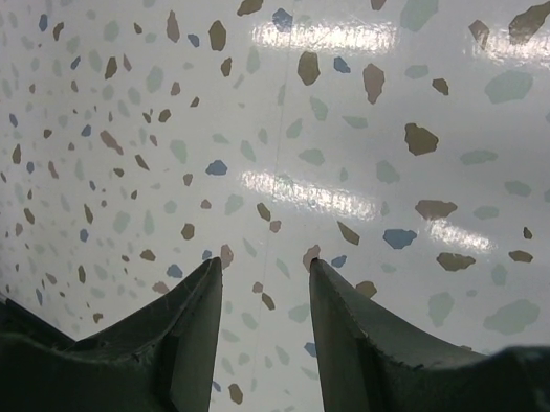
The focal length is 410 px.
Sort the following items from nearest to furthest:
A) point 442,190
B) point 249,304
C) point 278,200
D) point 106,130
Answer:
point 442,190, point 278,200, point 249,304, point 106,130

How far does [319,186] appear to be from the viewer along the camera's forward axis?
10.16 inches

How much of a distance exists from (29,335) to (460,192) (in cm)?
50.2

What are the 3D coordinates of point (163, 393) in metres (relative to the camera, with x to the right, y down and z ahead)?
(-0.019, 0.032, 0.068)

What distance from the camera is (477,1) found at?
19.6 cm

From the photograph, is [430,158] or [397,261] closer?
[430,158]

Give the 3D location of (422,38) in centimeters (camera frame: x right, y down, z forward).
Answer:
(7.5, -8.5, 21.2)

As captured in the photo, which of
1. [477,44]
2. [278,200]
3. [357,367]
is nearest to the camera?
[357,367]

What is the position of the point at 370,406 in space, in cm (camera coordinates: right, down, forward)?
(1.5, 3.1, 6.2)

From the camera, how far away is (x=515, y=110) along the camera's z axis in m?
0.197

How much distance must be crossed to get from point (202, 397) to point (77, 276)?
1.201 feet

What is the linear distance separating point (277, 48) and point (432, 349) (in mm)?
220

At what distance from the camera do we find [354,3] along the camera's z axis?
225 millimetres

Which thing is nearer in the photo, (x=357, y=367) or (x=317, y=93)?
(x=357, y=367)

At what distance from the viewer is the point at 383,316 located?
92 mm

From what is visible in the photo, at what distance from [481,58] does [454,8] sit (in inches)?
1.08

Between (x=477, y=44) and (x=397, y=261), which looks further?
(x=397, y=261)

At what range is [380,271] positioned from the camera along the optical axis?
24.8 centimetres

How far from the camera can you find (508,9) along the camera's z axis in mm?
191

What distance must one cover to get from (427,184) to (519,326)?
88 mm

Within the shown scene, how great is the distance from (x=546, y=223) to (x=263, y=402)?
0.236 m

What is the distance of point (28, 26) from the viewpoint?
14.81 inches

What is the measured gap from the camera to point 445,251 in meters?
0.226
